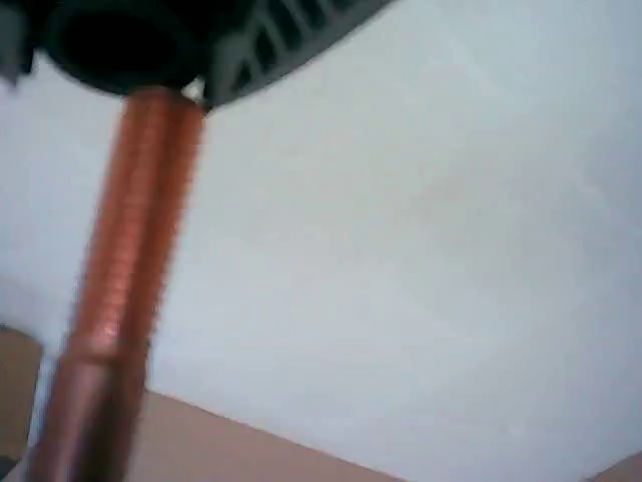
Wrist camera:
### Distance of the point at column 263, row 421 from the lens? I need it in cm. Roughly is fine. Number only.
20

